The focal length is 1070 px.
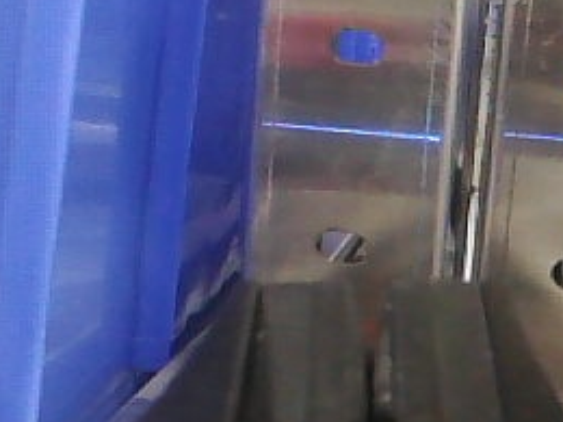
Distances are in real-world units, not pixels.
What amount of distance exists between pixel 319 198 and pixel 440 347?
6.58 inches

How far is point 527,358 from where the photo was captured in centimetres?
10.0

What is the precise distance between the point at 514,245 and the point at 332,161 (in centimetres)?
5.2

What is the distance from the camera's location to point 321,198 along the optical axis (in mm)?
267

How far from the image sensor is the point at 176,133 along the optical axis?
0.304 m

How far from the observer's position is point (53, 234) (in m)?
0.216

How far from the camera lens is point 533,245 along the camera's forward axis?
0.278 m

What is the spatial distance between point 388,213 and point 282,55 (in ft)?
0.157

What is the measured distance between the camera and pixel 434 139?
0.261 metres

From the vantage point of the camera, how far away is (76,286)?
25.7 cm

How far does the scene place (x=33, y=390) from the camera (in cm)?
22.8

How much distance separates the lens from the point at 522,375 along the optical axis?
0.097 m

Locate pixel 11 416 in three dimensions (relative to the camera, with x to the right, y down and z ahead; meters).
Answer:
(-0.053, 0.040, 0.226)

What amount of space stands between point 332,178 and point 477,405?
175 mm

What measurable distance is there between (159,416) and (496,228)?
19.2 centimetres

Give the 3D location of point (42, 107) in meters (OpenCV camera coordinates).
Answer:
(-0.046, -0.020, 0.211)

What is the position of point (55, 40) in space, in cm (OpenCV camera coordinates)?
(-4.4, -3.3, 21.0)
